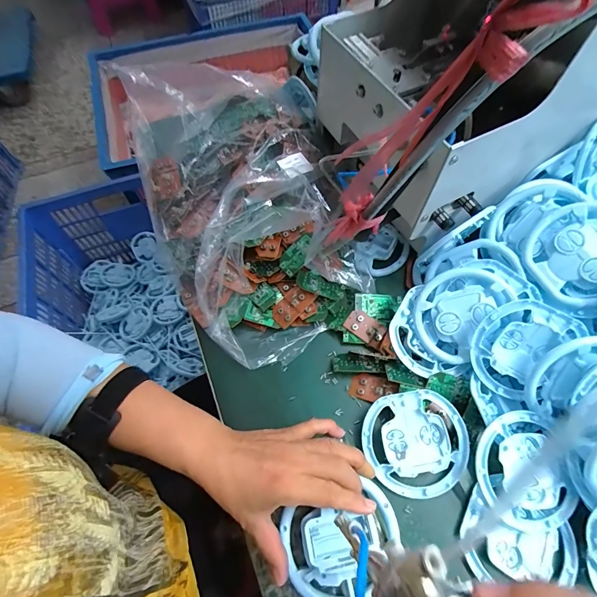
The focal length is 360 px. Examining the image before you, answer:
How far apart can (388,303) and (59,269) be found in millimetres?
1044

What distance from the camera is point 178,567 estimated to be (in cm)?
32.0

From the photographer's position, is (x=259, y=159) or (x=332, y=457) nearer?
(x=332, y=457)

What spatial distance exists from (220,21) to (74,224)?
3.782ft

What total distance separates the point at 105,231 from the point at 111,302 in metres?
0.221

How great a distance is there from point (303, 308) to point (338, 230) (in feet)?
0.589

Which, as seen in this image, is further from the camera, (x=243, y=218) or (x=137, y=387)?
(x=243, y=218)

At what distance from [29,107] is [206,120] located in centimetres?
160.9

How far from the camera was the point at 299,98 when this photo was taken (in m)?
0.533

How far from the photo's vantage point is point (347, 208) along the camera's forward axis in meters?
0.252

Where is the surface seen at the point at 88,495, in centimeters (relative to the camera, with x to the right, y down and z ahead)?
(-13.2, 12.4, 22.6)

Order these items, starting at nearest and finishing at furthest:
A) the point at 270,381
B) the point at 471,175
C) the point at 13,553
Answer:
the point at 13,553 < the point at 471,175 < the point at 270,381

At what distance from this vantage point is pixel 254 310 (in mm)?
435

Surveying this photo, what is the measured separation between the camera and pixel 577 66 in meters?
0.293

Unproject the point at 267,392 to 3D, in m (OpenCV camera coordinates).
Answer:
(-0.035, 0.108, 0.412)

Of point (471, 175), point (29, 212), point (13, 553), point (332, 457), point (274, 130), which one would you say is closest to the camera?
point (13, 553)

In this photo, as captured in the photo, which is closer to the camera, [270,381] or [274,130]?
[270,381]

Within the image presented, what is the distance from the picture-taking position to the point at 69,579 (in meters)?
0.187

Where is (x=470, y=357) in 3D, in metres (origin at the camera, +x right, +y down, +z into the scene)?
(0.183, 0.063, 0.382)

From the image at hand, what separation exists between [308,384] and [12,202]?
5.295 ft

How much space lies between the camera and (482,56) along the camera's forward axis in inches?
6.00

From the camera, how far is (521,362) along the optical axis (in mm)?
370

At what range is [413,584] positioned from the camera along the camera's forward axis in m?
0.119
